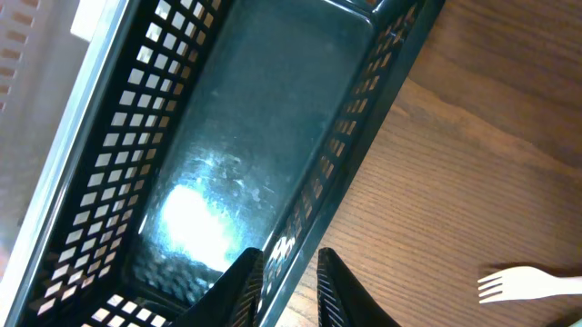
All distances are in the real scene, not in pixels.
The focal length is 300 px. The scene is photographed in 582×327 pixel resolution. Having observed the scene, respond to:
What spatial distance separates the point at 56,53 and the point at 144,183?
4.86 inches

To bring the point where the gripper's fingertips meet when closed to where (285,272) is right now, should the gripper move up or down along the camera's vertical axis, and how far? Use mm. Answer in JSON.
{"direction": "down", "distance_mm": 21}

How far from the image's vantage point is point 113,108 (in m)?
0.154

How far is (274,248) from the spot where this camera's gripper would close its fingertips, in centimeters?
12.9

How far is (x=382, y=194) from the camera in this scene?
0.728 ft

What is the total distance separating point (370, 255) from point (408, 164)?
76 mm

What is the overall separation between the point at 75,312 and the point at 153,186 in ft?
0.317

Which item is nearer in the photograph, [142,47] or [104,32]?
[104,32]

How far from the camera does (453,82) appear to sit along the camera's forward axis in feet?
0.686

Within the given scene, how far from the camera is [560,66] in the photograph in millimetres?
203

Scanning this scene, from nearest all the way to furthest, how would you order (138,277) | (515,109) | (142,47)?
(142,47) → (515,109) → (138,277)

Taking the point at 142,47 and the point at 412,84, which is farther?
the point at 412,84

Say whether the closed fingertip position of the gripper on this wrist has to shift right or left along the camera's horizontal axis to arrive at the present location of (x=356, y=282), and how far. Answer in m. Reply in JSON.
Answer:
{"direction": "right", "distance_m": 0.017}

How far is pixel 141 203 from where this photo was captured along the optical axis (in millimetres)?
226

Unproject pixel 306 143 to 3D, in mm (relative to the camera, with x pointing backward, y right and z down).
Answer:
(-220, 13, -14)

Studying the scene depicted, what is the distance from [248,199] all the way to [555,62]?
23.8cm

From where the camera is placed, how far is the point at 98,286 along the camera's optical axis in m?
0.216

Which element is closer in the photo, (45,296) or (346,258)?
(45,296)

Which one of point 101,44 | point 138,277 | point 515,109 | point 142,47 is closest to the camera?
point 101,44

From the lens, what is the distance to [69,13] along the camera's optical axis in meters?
0.220

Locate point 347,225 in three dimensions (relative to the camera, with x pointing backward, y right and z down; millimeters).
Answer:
(-226, 46, 49)

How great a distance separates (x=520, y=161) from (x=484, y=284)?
3.82 inches

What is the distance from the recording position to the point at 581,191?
212 mm

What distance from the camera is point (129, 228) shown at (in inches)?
8.85

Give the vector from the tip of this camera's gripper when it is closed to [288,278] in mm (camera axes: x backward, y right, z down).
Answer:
(-52, 0, 23)

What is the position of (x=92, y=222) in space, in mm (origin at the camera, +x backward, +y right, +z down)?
(-178, -119, 36)

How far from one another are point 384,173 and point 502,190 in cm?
8.7
